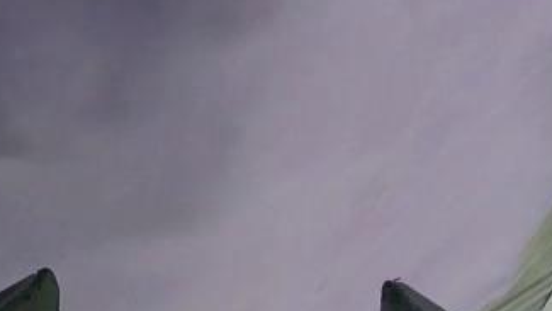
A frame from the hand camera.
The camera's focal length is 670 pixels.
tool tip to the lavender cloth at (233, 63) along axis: 113 millimetres
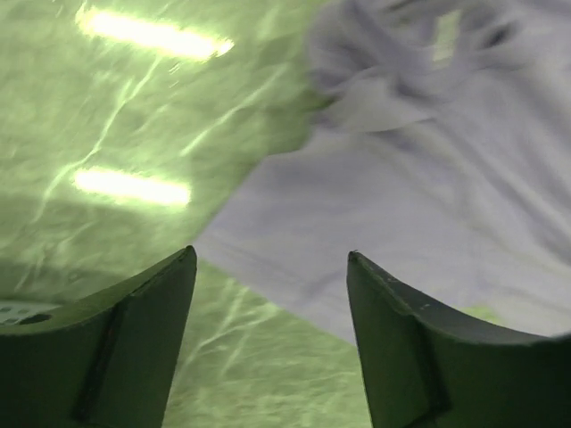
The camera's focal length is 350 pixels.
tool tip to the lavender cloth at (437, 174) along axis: 94 millimetres
